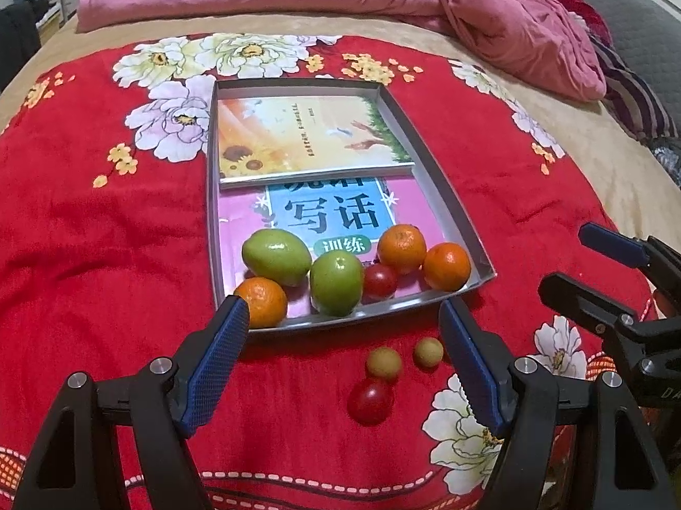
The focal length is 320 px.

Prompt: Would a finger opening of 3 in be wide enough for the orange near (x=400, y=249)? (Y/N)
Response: Y

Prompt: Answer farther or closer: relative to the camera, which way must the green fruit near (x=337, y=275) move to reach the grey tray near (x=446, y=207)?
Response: farther

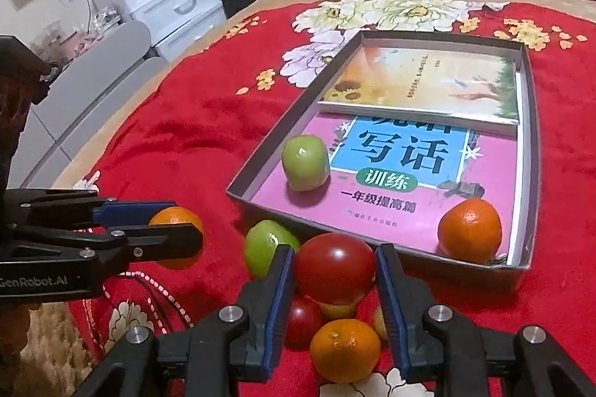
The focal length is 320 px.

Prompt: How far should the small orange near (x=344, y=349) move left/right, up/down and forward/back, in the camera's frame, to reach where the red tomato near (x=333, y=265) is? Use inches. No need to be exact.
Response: 0 to the left, 3 up, 2 back

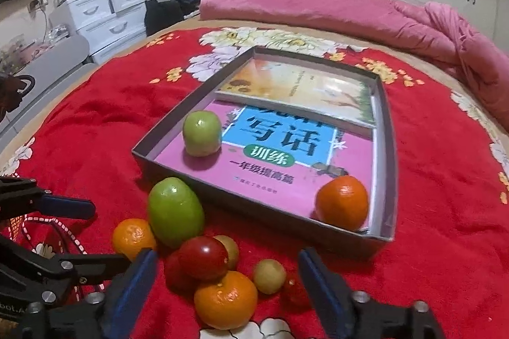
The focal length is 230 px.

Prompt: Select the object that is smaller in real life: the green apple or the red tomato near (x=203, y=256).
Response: red tomato

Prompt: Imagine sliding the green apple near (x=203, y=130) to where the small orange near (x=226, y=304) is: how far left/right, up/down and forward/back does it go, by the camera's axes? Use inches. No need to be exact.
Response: 1 to the right, 5 down, 3 back

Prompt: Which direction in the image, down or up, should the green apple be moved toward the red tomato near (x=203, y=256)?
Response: down

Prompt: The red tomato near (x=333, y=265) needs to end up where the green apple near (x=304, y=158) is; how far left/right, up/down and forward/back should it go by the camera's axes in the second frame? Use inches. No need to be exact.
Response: 1 to the left, 2 up, 5 forward

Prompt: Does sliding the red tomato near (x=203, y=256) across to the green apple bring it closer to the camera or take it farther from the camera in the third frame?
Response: farther

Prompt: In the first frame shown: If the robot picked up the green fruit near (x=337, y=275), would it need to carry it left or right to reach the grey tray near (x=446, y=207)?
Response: right

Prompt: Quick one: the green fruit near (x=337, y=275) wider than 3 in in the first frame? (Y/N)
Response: N

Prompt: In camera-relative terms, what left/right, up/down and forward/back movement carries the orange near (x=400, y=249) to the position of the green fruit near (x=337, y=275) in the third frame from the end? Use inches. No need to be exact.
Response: 2 to the left, 0 down, 2 back

